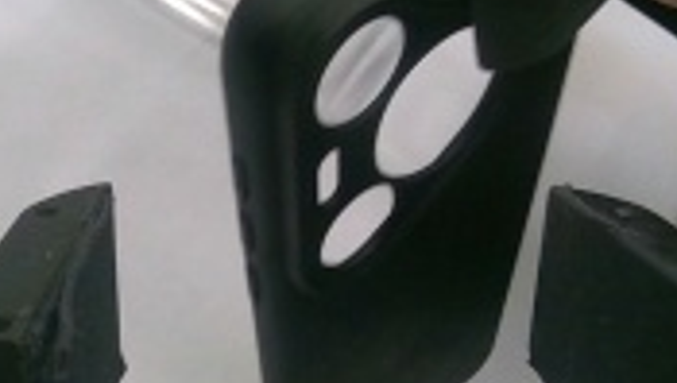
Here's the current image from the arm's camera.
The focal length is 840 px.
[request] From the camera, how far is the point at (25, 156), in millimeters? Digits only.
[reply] 269
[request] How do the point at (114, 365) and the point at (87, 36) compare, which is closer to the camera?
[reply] point at (114, 365)
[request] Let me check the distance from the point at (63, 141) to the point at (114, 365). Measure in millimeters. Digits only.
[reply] 188
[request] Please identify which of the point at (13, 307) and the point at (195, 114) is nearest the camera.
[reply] point at (13, 307)
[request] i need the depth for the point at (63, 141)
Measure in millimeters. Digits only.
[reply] 280
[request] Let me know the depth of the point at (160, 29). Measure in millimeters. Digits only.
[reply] 333
